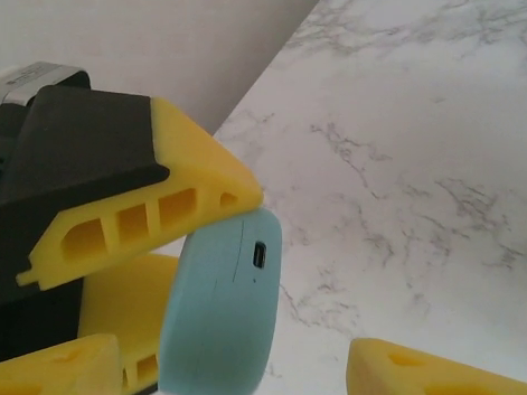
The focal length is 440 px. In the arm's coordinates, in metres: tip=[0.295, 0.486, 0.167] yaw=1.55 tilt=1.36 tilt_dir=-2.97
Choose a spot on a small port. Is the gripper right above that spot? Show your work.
Small port: pixel (260, 254)
Spot straight below the gripper: below the image
Error right in the image ≈ 0.004 m
Error up in the image ≈ 0.029 m
Image right, in the arm's axes = (cos(yaw), sin(yaw)) = (cos(1.55), sin(1.55)) = (0.021, 1.000)
Image up, in the arm's axes = (-sin(yaw), cos(yaw)) = (-1.000, 0.021)
Move = error right × image right + error up × image up = 0.004 × (0.021, 1.000) + 0.029 × (-1.000, 0.021) = (-0.029, 0.005) m
New position = tip + move = (0.295, 0.486) + (-0.029, 0.005) = (0.266, 0.491) m
Length of the move = √((-0.029)² + 0.005²) = 0.029 m
Lined up (within 0.02 m)? 0.029 ≥ 0.02, so no
